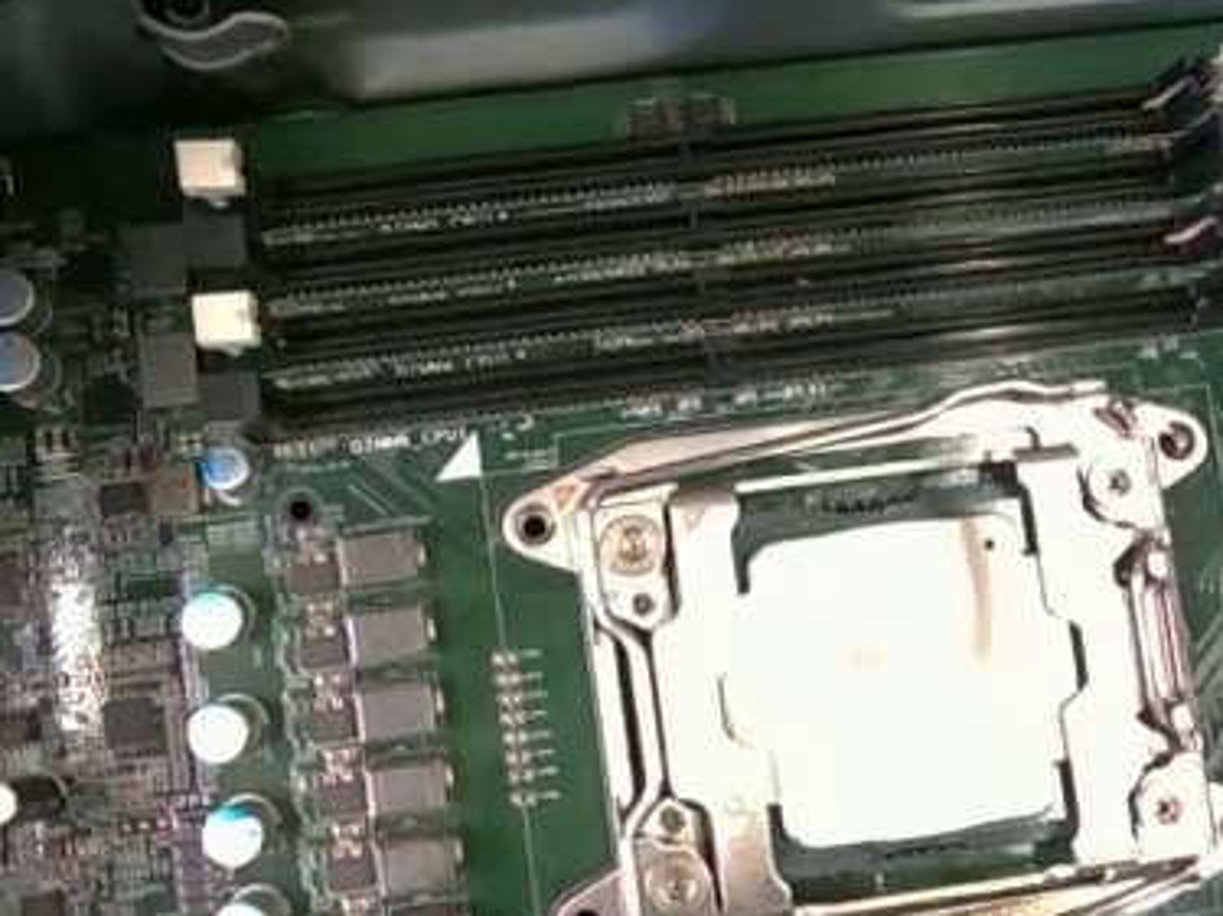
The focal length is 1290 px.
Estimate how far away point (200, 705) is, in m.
0.177
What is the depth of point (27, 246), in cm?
18.0
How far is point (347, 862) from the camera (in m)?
0.176
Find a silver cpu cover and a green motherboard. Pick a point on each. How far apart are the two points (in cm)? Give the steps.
Silver cpu cover: pixel (891, 660), depth ≈ 17.6 cm
Green motherboard: pixel (317, 343), depth ≈ 17.9 cm
Difference in the image plane ≈ 9.0 cm
Depth difference = 17.9 − 17.6 = 0.3 cm
Straight-line distance = √(difference in the image plane² + depth difference²) = √(9.0² + 0.3²) = 9.0 cm
